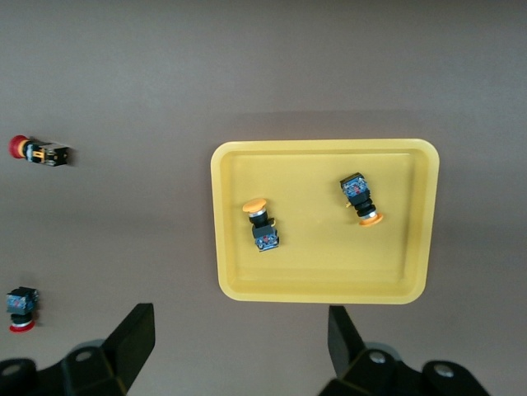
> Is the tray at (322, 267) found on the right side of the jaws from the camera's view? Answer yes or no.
yes
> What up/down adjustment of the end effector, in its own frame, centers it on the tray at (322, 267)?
down by 10.0 cm
